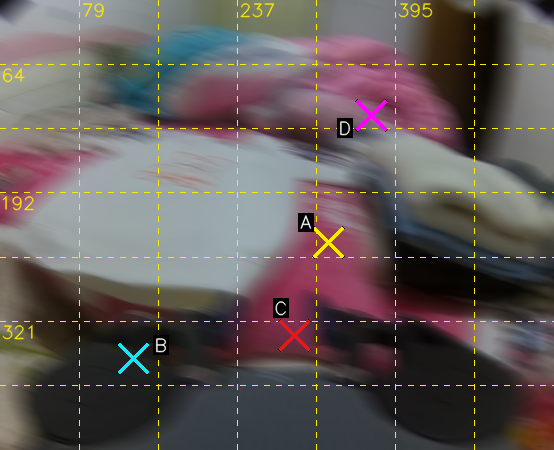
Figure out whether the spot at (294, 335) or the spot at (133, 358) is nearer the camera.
the spot at (133, 358)

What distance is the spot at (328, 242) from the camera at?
about 0.324 m

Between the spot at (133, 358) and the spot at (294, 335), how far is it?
about 0.176 m

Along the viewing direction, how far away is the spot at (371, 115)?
about 0.683 m

